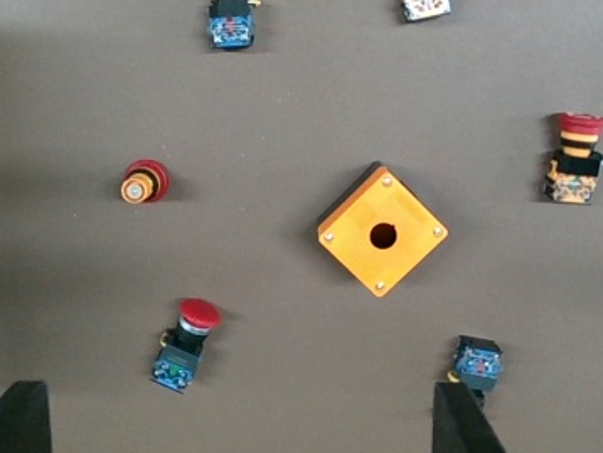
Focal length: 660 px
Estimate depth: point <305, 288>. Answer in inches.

I'd estimate 23.4 inches.

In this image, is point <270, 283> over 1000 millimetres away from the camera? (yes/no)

No

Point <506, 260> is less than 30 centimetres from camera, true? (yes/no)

No

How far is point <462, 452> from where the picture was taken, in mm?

It's 126 millimetres away.

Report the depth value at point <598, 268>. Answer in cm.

Close to 59.2 centimetres.

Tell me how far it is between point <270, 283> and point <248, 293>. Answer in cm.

Roughly 2.2 centimetres.

